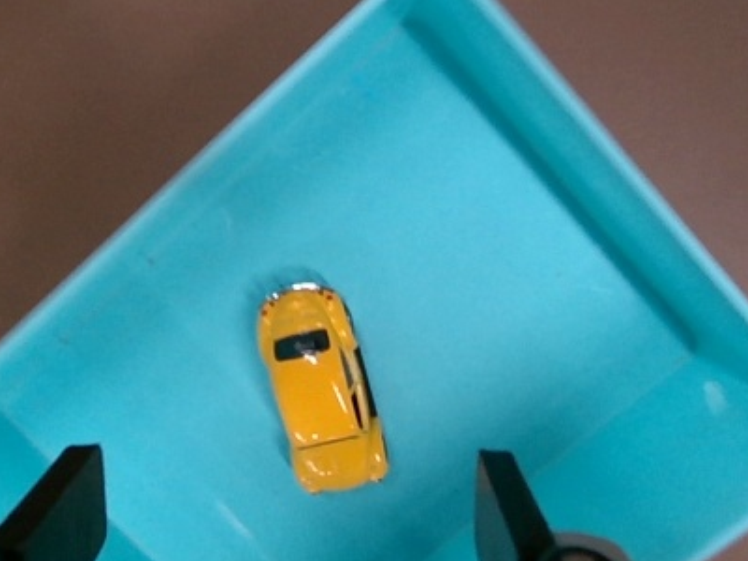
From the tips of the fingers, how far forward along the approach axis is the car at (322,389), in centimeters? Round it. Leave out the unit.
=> 17
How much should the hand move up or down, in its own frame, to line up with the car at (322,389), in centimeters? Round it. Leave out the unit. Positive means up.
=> -4
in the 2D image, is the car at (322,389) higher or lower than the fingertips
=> higher
